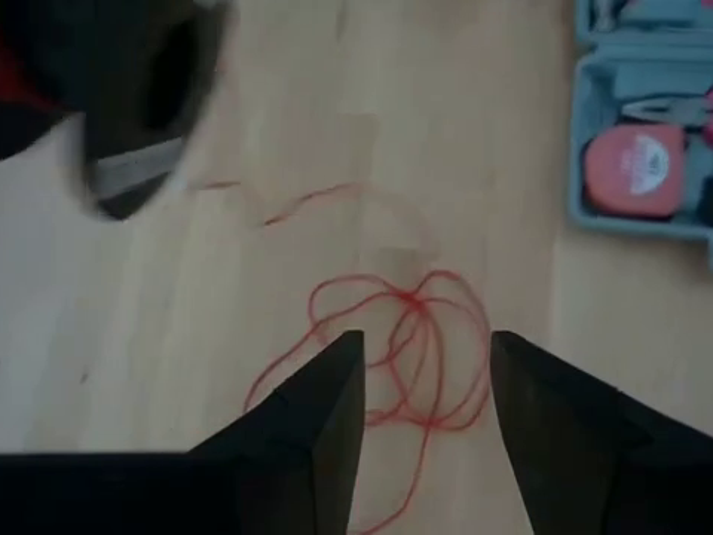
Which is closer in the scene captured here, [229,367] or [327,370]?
[327,370]

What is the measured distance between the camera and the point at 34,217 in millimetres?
385

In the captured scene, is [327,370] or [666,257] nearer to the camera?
[327,370]

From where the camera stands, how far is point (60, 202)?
384 mm

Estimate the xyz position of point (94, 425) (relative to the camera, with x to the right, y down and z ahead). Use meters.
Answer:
(-0.178, 0.108, 0.335)

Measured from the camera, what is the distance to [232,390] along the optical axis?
326mm

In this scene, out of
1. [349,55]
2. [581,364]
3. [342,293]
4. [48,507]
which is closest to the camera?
[48,507]

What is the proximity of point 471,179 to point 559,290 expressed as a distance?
0.317 ft

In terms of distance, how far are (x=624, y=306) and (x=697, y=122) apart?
12.7 cm

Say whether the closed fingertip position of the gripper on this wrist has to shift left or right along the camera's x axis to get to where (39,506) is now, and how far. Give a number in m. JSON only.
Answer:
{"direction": "left", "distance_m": 0.041}

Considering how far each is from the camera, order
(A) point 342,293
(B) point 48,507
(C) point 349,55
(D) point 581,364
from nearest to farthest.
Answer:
(B) point 48,507 → (D) point 581,364 → (A) point 342,293 → (C) point 349,55

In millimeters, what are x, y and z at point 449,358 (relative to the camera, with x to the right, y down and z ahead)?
(60, 59, 306)

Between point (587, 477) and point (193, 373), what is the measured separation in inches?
12.09

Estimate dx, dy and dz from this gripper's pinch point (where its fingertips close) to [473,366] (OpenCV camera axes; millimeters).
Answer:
(58, 43, 194)

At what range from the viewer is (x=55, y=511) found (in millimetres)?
38

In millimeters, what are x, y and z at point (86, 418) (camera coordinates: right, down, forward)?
(-184, 103, 338)

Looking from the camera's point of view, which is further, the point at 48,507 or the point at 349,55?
the point at 349,55

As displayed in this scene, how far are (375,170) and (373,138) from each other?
0.082 ft

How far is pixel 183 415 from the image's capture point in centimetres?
32.7

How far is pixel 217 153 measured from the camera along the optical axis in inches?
14.64

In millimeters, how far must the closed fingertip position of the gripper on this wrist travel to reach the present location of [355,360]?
26

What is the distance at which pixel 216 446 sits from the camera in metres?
0.061

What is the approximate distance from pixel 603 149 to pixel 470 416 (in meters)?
0.189

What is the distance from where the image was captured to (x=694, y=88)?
301mm

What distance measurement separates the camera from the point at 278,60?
0.383 meters

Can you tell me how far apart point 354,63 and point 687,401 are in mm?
326

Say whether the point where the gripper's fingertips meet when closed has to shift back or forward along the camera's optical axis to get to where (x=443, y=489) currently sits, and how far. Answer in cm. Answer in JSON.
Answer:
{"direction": "forward", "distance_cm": 17.9}
